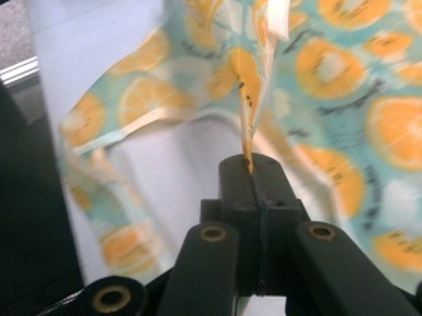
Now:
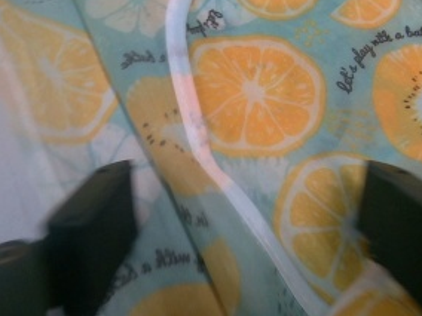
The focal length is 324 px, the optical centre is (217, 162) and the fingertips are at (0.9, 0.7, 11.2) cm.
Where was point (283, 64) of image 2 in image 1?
out of view
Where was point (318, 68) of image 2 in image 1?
out of view
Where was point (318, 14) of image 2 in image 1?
out of view
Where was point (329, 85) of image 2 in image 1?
out of view
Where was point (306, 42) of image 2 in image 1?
out of view
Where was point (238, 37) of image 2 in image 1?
[399, 96]
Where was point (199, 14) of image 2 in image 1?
[369, 82]
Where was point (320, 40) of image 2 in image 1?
out of view
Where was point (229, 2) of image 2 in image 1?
[388, 74]
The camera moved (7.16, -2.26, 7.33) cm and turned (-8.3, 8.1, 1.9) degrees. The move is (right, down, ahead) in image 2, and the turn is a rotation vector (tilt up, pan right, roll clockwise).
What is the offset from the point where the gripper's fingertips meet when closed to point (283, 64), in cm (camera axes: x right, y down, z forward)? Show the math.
Match in image 1: out of view, so can't triangulate
Estimated depth ≈ 12.1 cm
Right of the camera = (x − centre x) × depth ÷ focal length = (283 − 217) × 12.1 ÷ 324 = 2.5 cm
Down from the camera = (y − centre y) × depth ÷ focal length = (64 − 162) × 12.1 ÷ 324 = -3.7 cm
From the fingertips = (right, down, depth) − fingertips = (2.5, -3.7, 12.1) − (0.9, 0.7, 11.2) = (1.6, -4.4, 0.9) cm
Between the fingers? no
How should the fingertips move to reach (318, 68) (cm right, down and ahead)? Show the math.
Match in image 1: out of view, so can't triangulate
Estimated depth ≈ 12.0 cm
Right of the camera = (x − centre x) × depth ÷ focal length = (318 − 217) × 12.0 ÷ 324 = 3.7 cm
Down from the camera = (y − centre y) × depth ÷ focal length = (68 − 162) × 12.0 ÷ 324 = -3.5 cm
From the fingertips = (right, down, depth) − fingertips = (3.7, -3.5, 12.0) − (0.9, 0.7, 11.2) = (2.8, -4.2, 0.8) cm
Between the fingers? no
